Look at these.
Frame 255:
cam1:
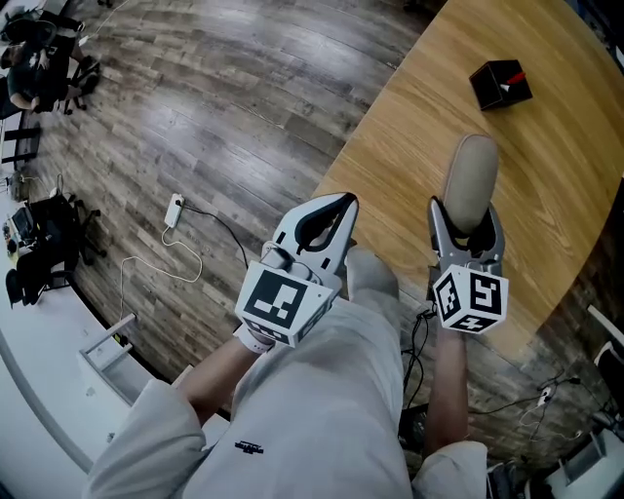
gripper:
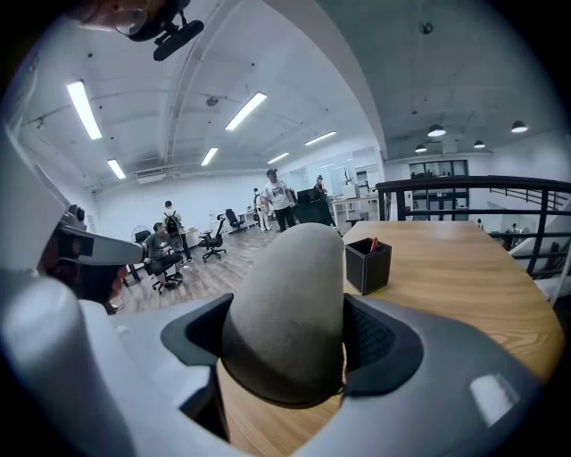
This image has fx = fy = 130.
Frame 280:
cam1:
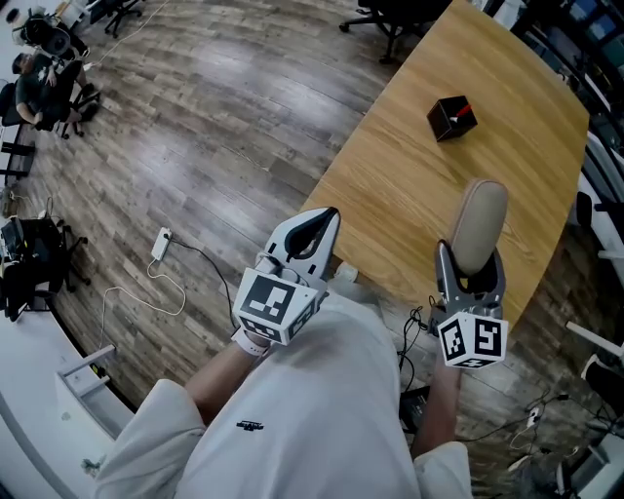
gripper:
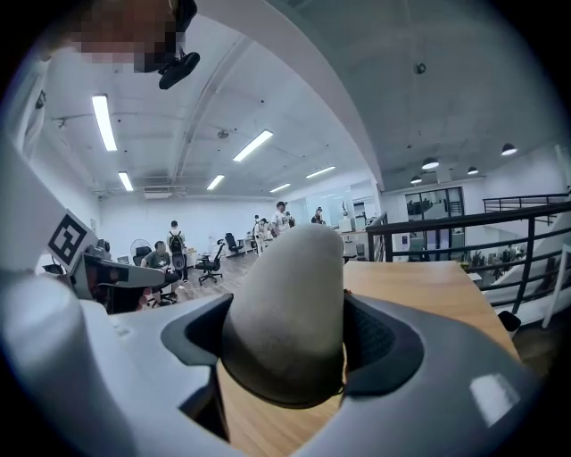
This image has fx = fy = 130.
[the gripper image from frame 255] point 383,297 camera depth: 0.27 metres.
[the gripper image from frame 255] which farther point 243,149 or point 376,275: Point 243,149.
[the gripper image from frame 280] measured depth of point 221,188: 5.16 metres.
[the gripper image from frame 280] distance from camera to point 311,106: 2.40 metres.
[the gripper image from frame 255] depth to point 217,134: 3.44 metres.
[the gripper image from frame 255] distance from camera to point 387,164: 5.54 metres.
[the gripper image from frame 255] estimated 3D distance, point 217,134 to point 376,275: 4.97 metres.
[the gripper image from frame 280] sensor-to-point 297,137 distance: 3.55 metres.
